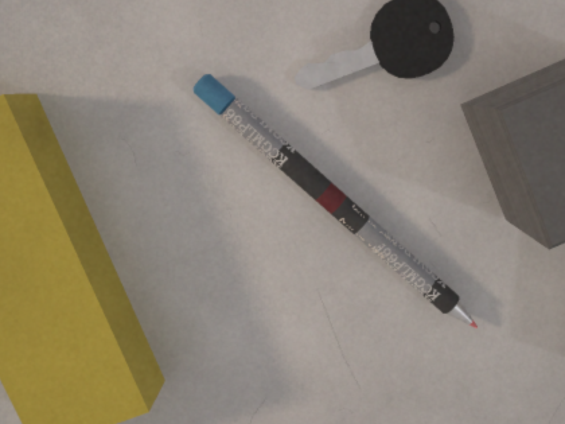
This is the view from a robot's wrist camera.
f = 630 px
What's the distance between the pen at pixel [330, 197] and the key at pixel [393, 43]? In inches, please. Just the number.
2.2

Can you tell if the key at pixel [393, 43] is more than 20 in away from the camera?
no

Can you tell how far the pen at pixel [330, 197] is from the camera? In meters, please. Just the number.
0.214

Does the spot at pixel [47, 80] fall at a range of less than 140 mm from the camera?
no

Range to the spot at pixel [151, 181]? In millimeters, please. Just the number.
225

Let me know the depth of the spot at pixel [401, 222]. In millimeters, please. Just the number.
223

